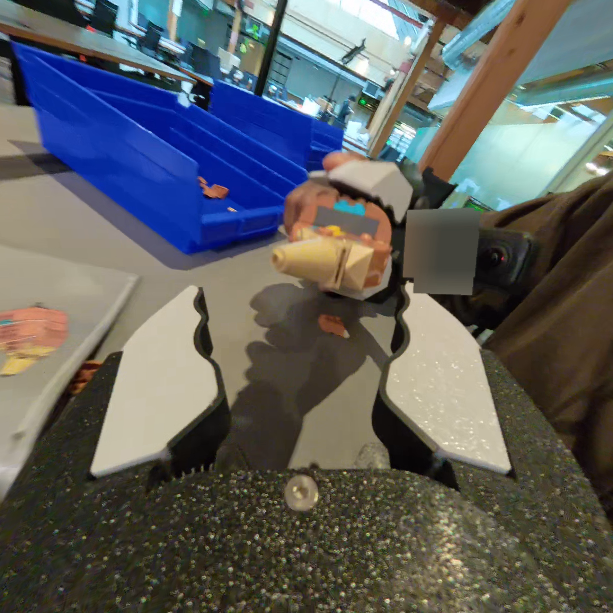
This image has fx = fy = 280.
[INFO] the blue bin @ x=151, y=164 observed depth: 26.7 cm
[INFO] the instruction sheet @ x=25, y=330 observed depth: 16.2 cm
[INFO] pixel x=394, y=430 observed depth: 7.0 cm
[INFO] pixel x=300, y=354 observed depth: 26.2 cm
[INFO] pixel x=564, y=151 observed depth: 283.9 cm
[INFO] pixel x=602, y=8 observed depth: 266.1 cm
